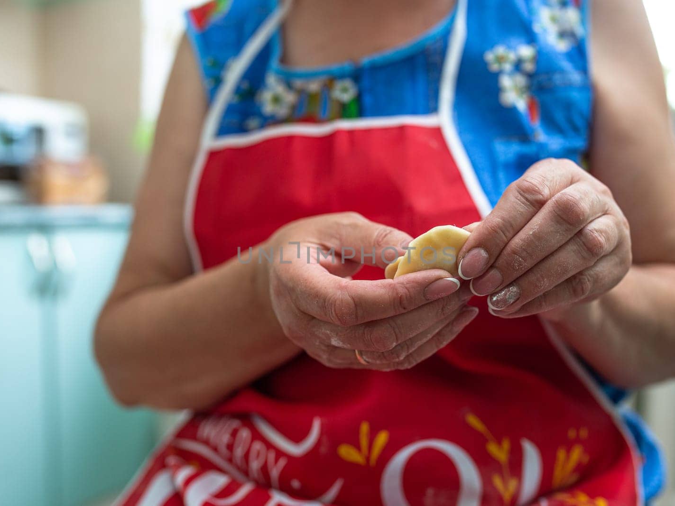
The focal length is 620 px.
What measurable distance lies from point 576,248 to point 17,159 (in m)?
2.10

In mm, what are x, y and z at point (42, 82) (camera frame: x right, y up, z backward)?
(-1227, 710, -2612)

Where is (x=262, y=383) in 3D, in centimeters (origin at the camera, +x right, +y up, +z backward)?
(-8, -13, -63)

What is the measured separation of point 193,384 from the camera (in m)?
0.63

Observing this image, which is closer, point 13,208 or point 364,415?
point 364,415

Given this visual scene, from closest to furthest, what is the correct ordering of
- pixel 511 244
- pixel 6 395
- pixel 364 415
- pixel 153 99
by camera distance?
pixel 511 244, pixel 364 415, pixel 6 395, pixel 153 99

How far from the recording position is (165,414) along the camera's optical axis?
1980mm

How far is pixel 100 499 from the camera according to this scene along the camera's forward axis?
186cm

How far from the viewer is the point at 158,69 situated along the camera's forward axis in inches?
93.8

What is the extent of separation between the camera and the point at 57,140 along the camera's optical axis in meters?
2.19

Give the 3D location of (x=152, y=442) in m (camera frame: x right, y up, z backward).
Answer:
(-0.61, -0.62, -2.05)

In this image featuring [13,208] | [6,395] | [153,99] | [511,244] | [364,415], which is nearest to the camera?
[511,244]

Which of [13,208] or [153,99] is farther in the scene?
[153,99]

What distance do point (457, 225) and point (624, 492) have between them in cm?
33

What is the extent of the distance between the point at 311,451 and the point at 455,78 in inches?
14.3

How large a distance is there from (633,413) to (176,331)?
0.51m

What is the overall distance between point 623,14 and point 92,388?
1704 millimetres

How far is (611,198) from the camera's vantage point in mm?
401

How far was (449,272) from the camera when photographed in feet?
1.19

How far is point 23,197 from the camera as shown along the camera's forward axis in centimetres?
208

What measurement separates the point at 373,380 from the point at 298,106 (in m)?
0.28

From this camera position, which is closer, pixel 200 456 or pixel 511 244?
pixel 511 244

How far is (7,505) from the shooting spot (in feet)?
5.17
